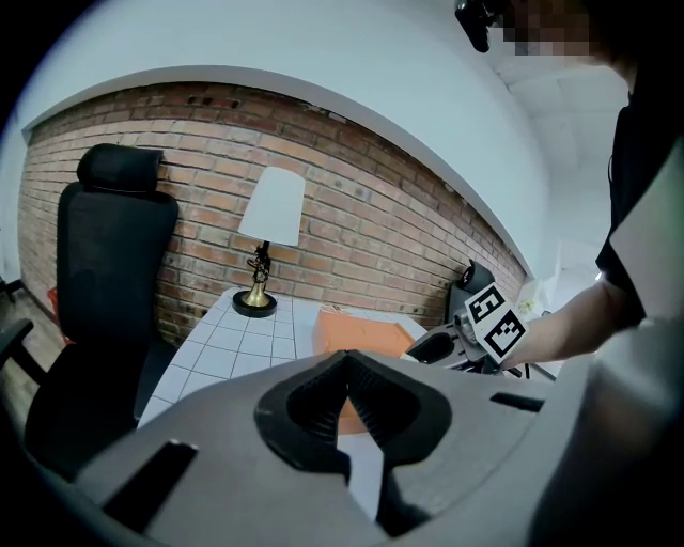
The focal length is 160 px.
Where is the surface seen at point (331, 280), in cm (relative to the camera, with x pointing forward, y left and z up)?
(62.7, 4.3, -3.3)

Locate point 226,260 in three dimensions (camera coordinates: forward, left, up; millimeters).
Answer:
(487, 403, 41)

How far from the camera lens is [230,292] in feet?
1.536

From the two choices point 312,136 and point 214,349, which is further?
point 312,136

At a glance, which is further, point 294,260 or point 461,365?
point 294,260

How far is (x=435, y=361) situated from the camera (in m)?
0.211

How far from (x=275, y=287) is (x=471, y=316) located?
57.3cm

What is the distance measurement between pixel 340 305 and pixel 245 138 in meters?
0.718

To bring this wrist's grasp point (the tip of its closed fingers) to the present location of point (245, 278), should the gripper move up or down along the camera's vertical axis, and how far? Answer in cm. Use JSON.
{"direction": "up", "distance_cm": 3.1}

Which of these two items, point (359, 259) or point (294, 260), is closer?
point (294, 260)

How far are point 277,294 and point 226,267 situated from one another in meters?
0.208

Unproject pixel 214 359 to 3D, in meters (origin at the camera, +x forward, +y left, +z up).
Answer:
(0.225, 0.232, -0.159)

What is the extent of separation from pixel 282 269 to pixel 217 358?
1.207 ft

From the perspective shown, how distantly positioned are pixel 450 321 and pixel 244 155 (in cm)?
112.2

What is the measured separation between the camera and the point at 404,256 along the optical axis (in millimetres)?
706

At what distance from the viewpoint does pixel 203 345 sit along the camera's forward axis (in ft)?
0.788

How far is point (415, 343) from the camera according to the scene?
0.281 meters

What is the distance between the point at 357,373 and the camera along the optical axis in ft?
0.294

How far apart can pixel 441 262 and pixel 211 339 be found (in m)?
0.983

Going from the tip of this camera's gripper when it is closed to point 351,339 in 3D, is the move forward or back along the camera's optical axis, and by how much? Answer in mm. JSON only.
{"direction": "forward", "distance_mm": 226}

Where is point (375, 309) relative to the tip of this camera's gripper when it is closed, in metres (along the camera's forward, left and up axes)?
(0.619, -0.144, -0.120)

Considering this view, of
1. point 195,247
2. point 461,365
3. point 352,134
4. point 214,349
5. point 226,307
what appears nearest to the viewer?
point 461,365

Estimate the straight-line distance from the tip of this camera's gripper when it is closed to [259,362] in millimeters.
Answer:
261

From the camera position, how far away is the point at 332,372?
8.5 cm

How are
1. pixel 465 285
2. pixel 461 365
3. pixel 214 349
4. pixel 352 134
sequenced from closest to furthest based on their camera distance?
1. pixel 461 365
2. pixel 214 349
3. pixel 352 134
4. pixel 465 285

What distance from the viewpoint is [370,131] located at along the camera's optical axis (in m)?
0.509

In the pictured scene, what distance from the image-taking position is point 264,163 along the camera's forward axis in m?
0.446
